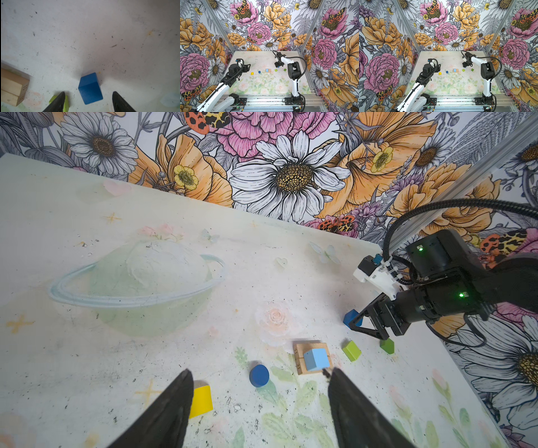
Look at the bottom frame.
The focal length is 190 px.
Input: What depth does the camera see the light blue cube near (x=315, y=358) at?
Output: About 330 millimeters
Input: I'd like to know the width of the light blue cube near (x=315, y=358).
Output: About 43 millimeters
